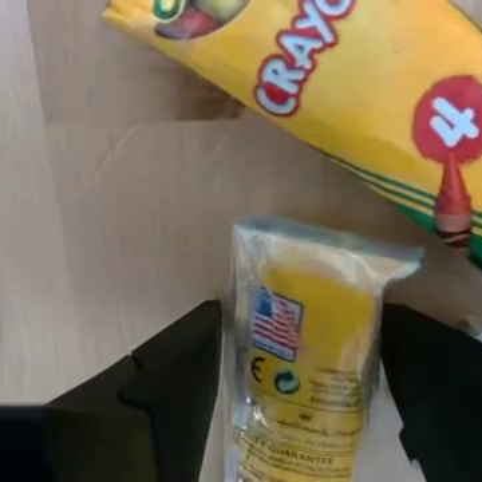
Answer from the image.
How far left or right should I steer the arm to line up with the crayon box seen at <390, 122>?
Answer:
Right by 10 mm
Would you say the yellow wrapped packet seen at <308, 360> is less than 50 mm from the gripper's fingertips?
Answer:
Yes
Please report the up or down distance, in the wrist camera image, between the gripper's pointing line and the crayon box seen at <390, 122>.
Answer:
Up by 50 mm
